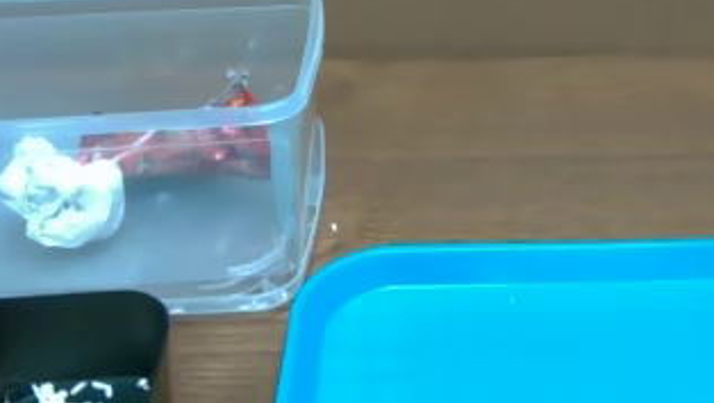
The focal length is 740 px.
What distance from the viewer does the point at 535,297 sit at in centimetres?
35.2

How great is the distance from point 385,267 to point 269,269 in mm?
56

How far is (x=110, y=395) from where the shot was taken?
320 mm

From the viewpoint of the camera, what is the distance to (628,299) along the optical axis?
346 mm

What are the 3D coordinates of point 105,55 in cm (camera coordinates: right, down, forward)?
(-15.8, -9.2, 47.0)

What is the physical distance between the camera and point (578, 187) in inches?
17.05

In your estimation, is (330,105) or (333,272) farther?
(330,105)

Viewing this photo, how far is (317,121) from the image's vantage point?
19.11 inches

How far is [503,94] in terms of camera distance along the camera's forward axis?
0.54 m

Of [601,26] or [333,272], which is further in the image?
[601,26]

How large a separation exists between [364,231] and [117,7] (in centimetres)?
20.5

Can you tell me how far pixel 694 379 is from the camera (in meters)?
0.30

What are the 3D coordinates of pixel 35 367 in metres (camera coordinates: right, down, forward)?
(-0.136, 0.070, 0.325)

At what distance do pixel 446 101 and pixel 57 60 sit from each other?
0.26 metres

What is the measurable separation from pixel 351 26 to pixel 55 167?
0.32 metres

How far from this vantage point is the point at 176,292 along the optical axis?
14.52 inches

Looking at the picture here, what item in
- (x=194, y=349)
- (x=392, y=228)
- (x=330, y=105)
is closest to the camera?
(x=194, y=349)

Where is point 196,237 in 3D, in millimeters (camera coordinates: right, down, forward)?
(-73, 16, 348)

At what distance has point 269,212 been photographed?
1.109 ft

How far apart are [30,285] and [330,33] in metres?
0.32

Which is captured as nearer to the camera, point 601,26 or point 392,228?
point 392,228

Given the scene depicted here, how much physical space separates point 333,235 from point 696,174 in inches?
8.80

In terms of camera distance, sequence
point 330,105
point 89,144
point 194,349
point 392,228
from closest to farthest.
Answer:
point 89,144
point 194,349
point 392,228
point 330,105
